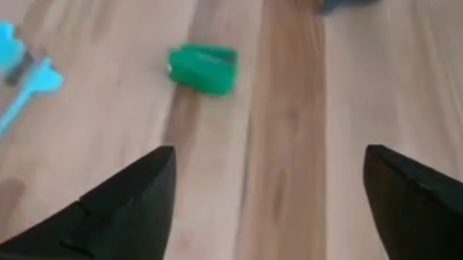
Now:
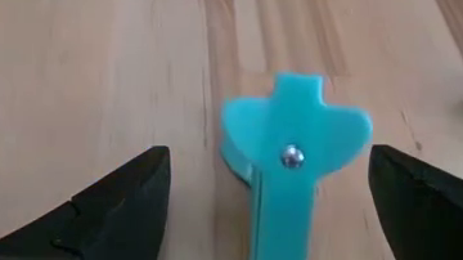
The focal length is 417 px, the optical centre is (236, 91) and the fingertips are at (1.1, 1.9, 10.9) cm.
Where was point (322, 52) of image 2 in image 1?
[95, 26]
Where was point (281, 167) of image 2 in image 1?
out of view
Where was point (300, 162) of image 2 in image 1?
out of view
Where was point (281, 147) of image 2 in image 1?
out of view
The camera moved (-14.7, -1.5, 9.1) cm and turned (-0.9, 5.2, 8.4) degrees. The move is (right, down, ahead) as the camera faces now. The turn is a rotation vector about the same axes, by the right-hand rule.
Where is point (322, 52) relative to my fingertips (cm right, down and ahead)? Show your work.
Match in image 1: (95, 26)
Lens distortion: small
Without the rotation = (95, 26) rotated by (0.9, -5.2, -8.4) degrees = (42, 42)
Shift in x = 42 - 322 = -280 px
Pixels from centre = 42 - 236 = -194 px
Depth = (focal length × move right - pixels from centre × move ahead) / shift = (417 × (-14.7) - (-194) × 9.1) / (-280) = (-6129.9 - (-1765.4)) / (-280) = -4364.5 / (-280) = 15.6 cm
Right of the camera = (x - centre x) × depth / focal length = (322 - 236) × 15.6 / 417 = 3.2 cm
Down from the camera = (y - centre y) × depth / focal length = (52 - 91) × 15.6 / 417 = -1.5 cm
From the fingertips = (right, down, depth) - fingertips = (3.2, -1.5, 15.6) - (1.1, 1.9, 10.9) = (2.1, -3.4, 4.7) cm
Would the fingertips close on that exact spot? no
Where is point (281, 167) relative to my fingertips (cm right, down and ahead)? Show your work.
Match in image 1: out of view, so can't triangulate
Depth ≈ 9.1 cm
Right of the camera = (x - centre x) × depth / focal length = (281 - 236) × 9.1 / 417 = 1.0 cm
Down from the camera = (y - centre y) × depth / focal length = (167 - 91) × 9.1 / 417 = 1.7 cm
From the fingertips = (right, down, depth) - fingertips = (1.0, 1.7, 9.1) - (1.1, 1.9, 10.9) = (-0.1, -0.2, -1.8) cm
Would the fingertips close on that exact spot? yes
